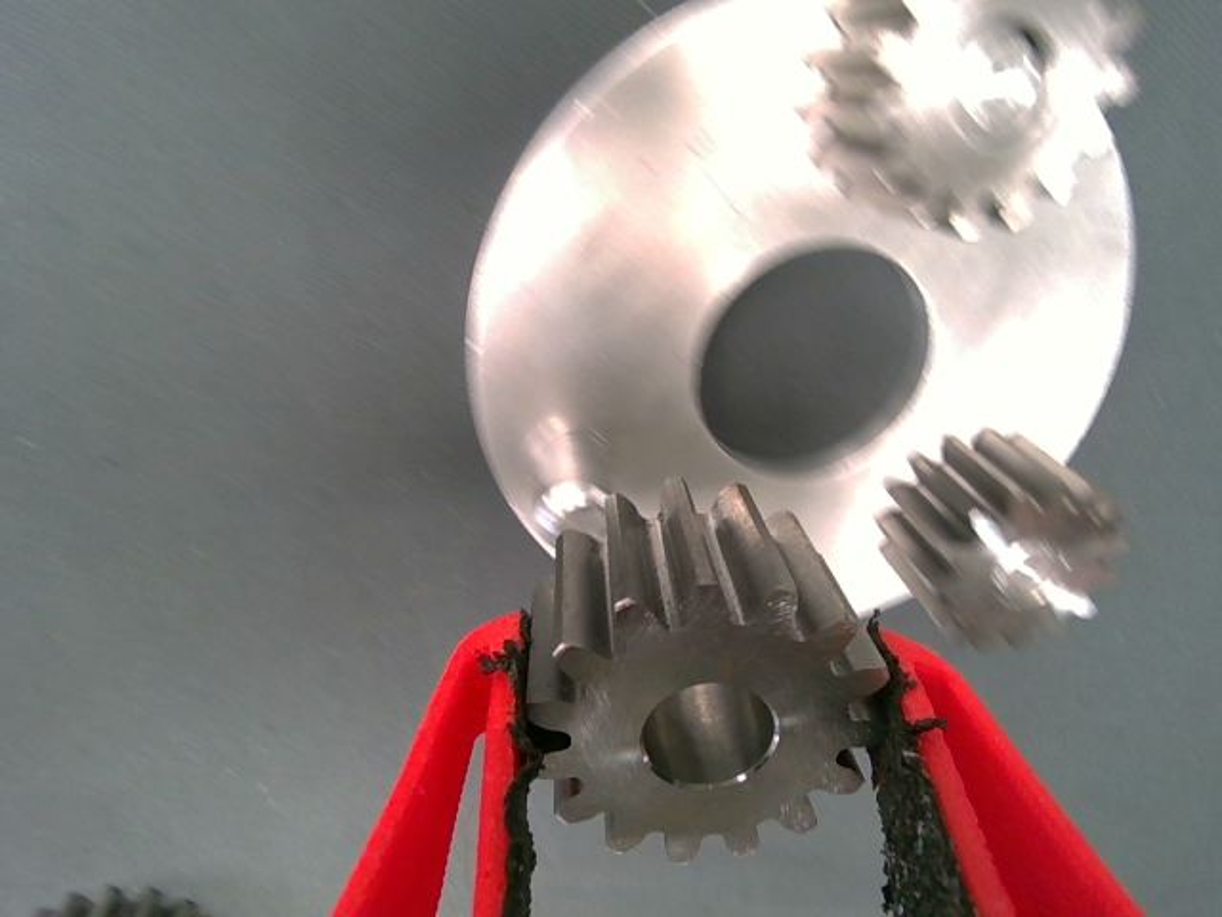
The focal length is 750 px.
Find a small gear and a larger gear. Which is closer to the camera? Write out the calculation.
Small gear: at (707, 667), depth ≈ 8.0 cm
Larger gear: at (961, 109), depth ≈ 10.3 cm
Depths: 8.0 < 10.3
Closer to the camera: small gear
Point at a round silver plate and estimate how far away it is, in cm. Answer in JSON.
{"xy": [669, 182], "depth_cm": 13.2}
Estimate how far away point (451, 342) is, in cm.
14.6
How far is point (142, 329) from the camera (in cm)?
13.6
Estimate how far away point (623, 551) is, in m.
0.09
